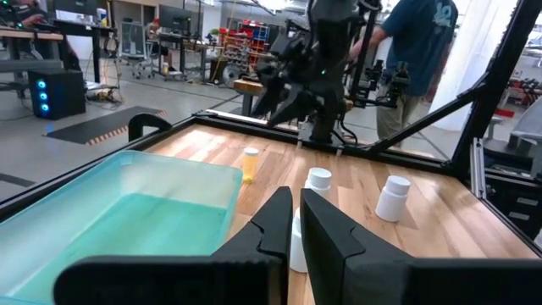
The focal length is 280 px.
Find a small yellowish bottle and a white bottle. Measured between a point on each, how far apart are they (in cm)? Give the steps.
Small yellowish bottle: pixel (251, 152), depth ≈ 52.9 cm
White bottle: pixel (392, 200), depth ≈ 45.5 cm
Gap across the image ≈ 25.4 cm
Depth gap = 52.9 - 45.5 = 7.4 cm
Distance = √(gap across the image² + depth gap²) = √(25.4² + 7.4²) = 26.5 cm
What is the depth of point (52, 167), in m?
2.07
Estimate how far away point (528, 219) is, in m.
0.70
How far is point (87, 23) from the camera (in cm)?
353.0
